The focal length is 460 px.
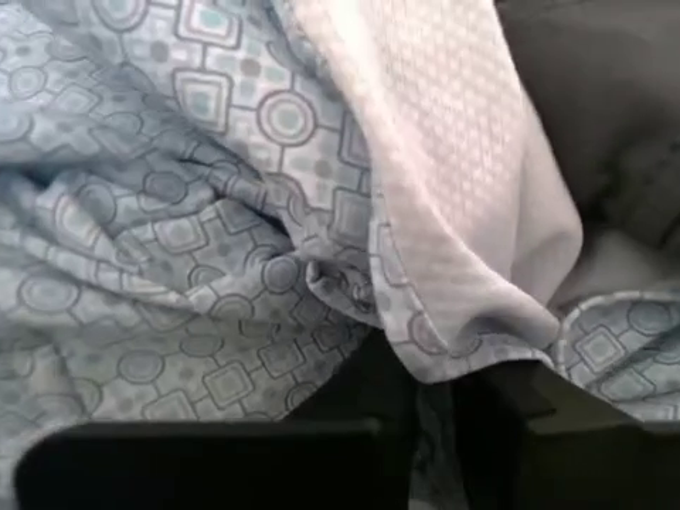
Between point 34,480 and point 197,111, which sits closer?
point 34,480

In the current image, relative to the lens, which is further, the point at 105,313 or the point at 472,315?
the point at 105,313

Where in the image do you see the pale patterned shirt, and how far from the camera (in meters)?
(143, 242), 0.105 meters

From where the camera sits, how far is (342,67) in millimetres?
78

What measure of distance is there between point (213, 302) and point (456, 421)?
5.5 cm

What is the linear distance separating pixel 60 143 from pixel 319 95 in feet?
0.199

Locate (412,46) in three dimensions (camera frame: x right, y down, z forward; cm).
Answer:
(1.4, -3.9, 8.5)

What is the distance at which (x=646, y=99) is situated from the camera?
0.350ft

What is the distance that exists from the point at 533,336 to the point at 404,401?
0.098ft

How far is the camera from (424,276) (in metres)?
0.074

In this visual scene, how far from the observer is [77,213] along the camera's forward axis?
0.106m

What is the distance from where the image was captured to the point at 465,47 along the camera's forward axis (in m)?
0.087

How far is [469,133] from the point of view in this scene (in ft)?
0.282

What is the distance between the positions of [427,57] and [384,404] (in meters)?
0.063

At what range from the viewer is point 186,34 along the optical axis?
3.52 inches

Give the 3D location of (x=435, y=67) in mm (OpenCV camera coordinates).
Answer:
(18, -36, 86)

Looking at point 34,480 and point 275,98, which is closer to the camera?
point 34,480

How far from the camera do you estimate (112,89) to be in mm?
109
